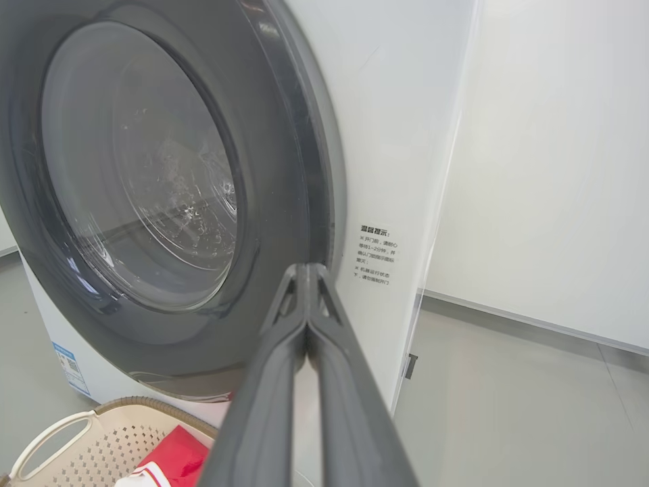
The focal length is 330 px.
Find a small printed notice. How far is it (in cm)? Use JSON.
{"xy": [378, 247], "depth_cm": 27.5}
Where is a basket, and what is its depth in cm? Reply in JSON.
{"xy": [129, 423], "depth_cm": 50.6}
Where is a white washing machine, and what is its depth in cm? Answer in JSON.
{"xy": [237, 126], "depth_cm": 22.9}
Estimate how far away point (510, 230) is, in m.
0.806
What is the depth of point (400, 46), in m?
0.216
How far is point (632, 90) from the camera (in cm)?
60.6
